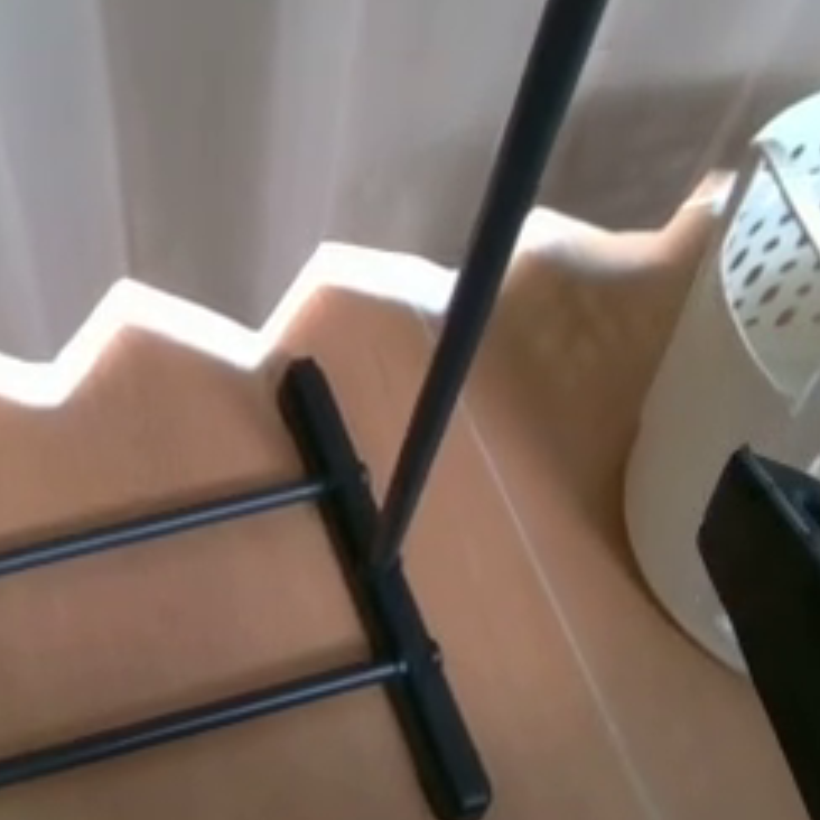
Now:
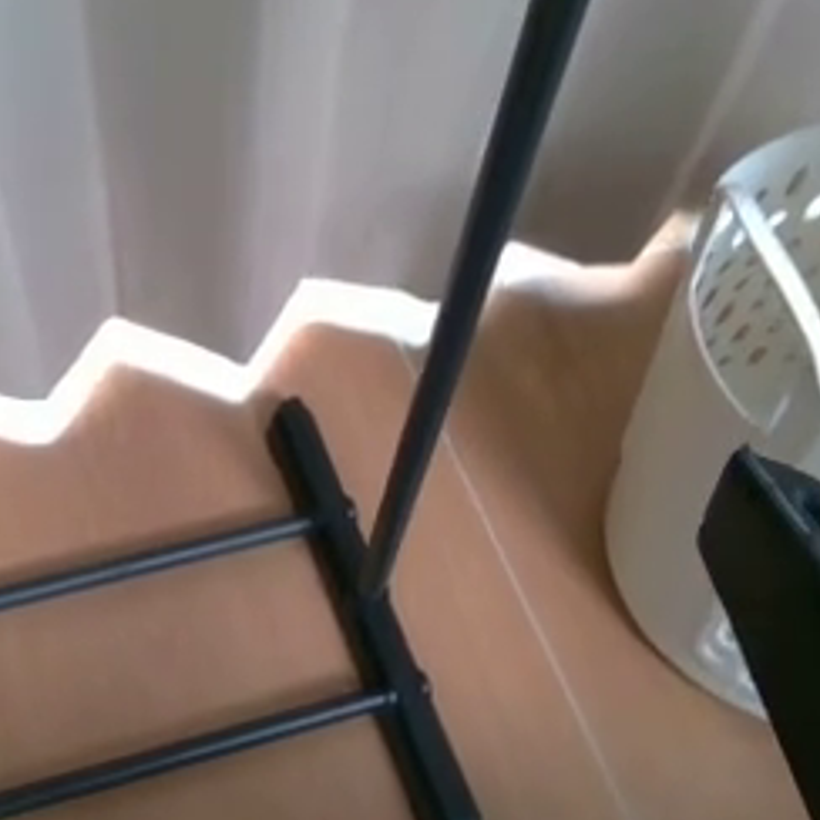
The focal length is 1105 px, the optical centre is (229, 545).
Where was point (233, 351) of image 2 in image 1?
[247, 316]
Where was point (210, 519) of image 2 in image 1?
[219, 482]
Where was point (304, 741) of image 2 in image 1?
[313, 709]
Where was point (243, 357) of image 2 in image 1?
[257, 322]
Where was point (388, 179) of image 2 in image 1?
[407, 134]
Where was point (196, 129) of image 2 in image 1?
[210, 79]
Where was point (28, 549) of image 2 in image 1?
[34, 512]
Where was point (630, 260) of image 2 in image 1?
[661, 225]
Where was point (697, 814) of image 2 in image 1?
[712, 790]
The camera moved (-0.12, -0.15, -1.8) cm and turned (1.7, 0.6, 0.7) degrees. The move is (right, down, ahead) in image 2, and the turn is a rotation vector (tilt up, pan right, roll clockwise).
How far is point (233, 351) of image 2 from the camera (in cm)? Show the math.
Match in image 1: (247, 316)
Lens distortion: small
Corrected for the turn = (247, 316) rotated by (-1.7, -0.6, -0.7) degrees = (233, 350)
Shift in y = 350 - 351 = -1 px, too small to triangulate
Estimated depth ≈ 101.6 cm
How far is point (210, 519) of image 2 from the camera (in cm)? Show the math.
Match in image 1: (219, 482)
Lens distortion: small
Corrected for the turn = (219, 482) rotated by (-1.7, -0.6, -0.7) degrees = (207, 515)
Shift in y = 515 - 519 = -4 px, too small to triangulate
Estimated depth ≈ 96.4 cm
